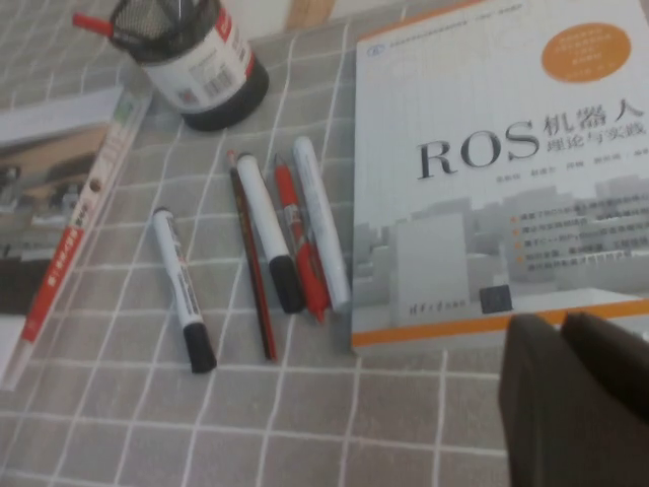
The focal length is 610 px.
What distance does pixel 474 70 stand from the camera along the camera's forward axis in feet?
1.335

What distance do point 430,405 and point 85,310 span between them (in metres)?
0.269

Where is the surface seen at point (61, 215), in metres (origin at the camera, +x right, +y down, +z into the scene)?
(-0.205, -0.028, 0.495)

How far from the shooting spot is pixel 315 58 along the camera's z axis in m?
0.506

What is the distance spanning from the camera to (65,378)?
16.78 inches

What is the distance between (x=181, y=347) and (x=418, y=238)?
17.0cm

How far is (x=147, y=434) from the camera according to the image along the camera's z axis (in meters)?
0.377

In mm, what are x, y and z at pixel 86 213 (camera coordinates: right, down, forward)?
(-186, -30, 500)

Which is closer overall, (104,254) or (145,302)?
(145,302)

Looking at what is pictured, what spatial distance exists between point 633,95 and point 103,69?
1.615 ft

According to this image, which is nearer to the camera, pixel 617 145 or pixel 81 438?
pixel 617 145

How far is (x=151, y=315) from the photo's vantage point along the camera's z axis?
427 millimetres

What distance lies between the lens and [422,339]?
12.70 inches

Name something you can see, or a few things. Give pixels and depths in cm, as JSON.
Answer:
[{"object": "holder", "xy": [197, 57], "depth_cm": 45.3}]

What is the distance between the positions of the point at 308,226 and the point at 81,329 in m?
0.183

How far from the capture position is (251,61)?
497 millimetres

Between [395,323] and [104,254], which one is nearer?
[395,323]

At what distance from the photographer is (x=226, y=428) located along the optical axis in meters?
0.359
